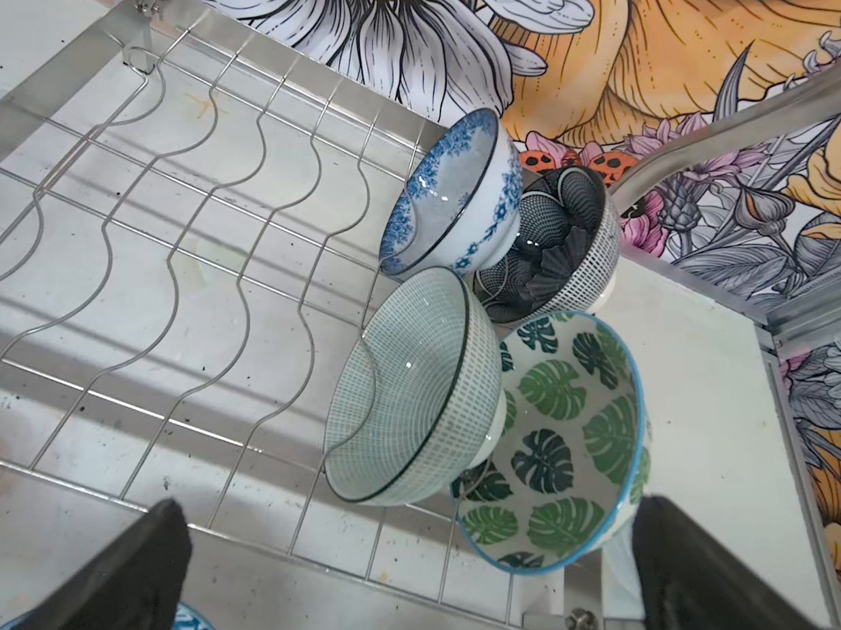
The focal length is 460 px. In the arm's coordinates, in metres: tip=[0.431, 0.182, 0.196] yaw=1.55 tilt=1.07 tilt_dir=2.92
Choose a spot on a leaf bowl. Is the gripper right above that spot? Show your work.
Leaf bowl: pixel (561, 438)
Going straight down, the gripper lands at: (288, 559)
Error right in the image ~ 0.143 m
Error up in the image ~ 0.055 m
Image right, in the arm's axes = (cos(yaw), sin(yaw)) = (cos(1.55), sin(1.55)) = (0.021, 1.000)
Image up, in the arm's axes = (-sin(yaw), cos(yaw)) = (-1.000, 0.021)
Move = error right * image right + error up * image up = 0.143 * (0.021, 1.000) + 0.055 * (-1.000, 0.021) = (-0.052, 0.144) m
New position = tip + move = (0.431, 0.182) + (-0.052, 0.144) = (0.379, 0.326) m
Length of the move = sqrt((-0.052)**2 + 0.144**2) = 0.153 m
Lined up (within 0.02 m)? 0.153 >= 0.02, so no
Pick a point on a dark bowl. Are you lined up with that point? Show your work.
Dark bowl: pixel (555, 240)
Going straight down, the gripper lands at: (288, 559)
Error right in the image ~ 0.167 m
Error up in the image ~ 0.193 m
Image right, in the arm's axes = (cos(yaw), sin(yaw)) = (cos(1.55), sin(1.55)) = (0.021, 1.000)
Image up, in the arm's axes = (-sin(yaw), cos(yaw)) = (-1.000, 0.021)
Move = error right * image right + error up * image up = 0.167 * (0.021, 1.000) + 0.193 * (-1.000, 0.021) = (-0.189, 0.171) m
New position = tip + move = (0.431, 0.182) + (-0.189, 0.171) = (0.242, 0.353) m
Length of the move = sqrt((-0.189)**2 + 0.171**2) = 0.255 m
Lined up (within 0.02 m)? 0.255 >= 0.02, so no
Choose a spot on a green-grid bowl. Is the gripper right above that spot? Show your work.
Green-grid bowl: pixel (415, 390)
Going straight down, the gripper lands at: (288, 559)
Error right in the image ~ 0.053 m
Error up in the image ~ 0.074 m
Image right, in the arm's axes = (cos(yaw), sin(yaw)) = (cos(1.55), sin(1.55)) = (0.021, 1.000)
Image up, in the arm's axes = (-sin(yaw), cos(yaw)) = (-1.000, 0.021)
Move = error right * image right + error up * image up = 0.053 * (0.021, 1.000) + 0.074 * (-1.000, 0.021) = (-0.073, 0.055) m
New position = tip + move = (0.431, 0.182) + (-0.073, 0.055) = (0.358, 0.237) m
Length of the move = sqrt((-0.073)**2 + 0.055**2) = 0.091 m
Lined up (within 0.02 m)? 0.091 >= 0.02, so no
